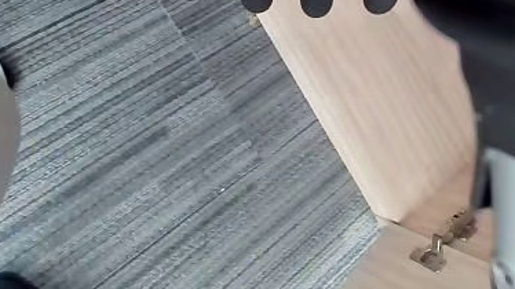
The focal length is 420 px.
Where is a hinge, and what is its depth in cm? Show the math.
Position in the image: (460, 229)
Edges: (423, 264), (474, 217)
Apparent span = sqrt((474 - 423)**2 + (264 - 217)**2) = 69 px
Physical span ~ 9.7 cm
Depth = focal length * physical span / apparent span = 420 * 9.7 / 69 = 59.0 cm
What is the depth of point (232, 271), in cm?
62.6
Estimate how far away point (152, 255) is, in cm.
58.1
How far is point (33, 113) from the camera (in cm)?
53.3
